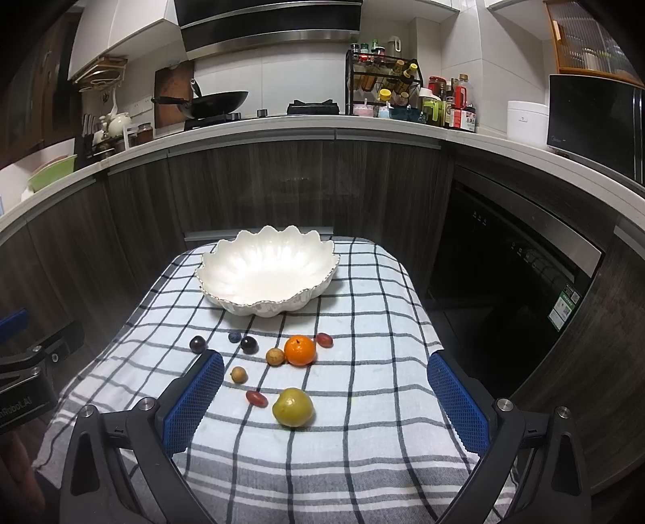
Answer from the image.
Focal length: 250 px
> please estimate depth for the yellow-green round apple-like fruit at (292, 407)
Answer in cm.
24.9 cm.
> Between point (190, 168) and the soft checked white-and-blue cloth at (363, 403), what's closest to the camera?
The soft checked white-and-blue cloth at (363, 403).
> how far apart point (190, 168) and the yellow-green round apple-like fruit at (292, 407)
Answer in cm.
81.6 cm.
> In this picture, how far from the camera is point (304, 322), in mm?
425 mm.
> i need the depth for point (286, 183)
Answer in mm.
766 mm.
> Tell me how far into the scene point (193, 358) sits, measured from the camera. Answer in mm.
344 mm.
